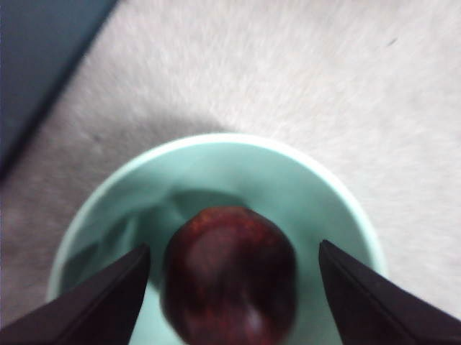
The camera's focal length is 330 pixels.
Please report the distance between the lens and the red apple at (227,292). Report lengths in cm. Use a full sentence.
The red apple at (227,292) appears at a camera distance of 10.7 centimetres.
Move the end effector until it points at the red apple at (227,292) — how far in each direction, sideways and vertical, in cm? Use a full sentence.
The end effector points straight at the red apple at (227,292) after shifting 0.4 centimetres left and 0.4 centimetres down.
